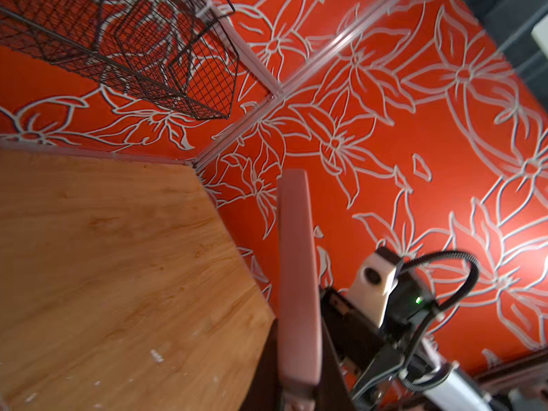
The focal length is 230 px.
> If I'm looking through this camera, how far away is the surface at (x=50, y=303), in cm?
Roughly 36.9 cm
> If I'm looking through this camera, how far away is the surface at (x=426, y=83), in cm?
Roughly 62.1 cm
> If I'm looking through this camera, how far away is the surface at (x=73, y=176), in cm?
Roughly 48.9 cm
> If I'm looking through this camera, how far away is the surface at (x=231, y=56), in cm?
Roughly 53.4 cm
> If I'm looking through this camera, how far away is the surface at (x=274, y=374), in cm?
Roughly 6.8 cm
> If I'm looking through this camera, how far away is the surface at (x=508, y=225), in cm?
Roughly 58.3 cm
